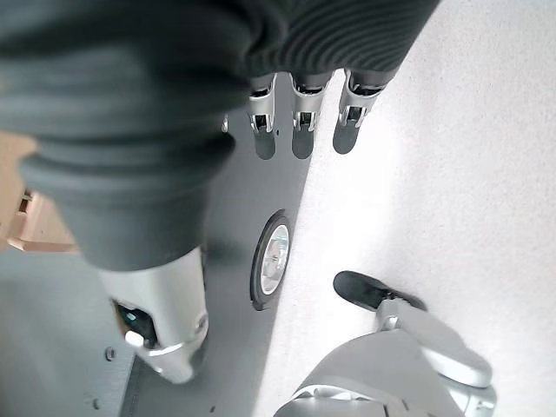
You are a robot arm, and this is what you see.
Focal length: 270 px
- point (485, 109) distance to camera (inches): 22.3
- which farther point (431, 307) or point (122, 369): point (431, 307)
- point (296, 294) camera distance (inches): 25.4
- point (256, 362) camera depth (inches): 23.4
- point (406, 136) depth (inches): 23.9
- lens-to-point (204, 195) distance (inches): 2.7
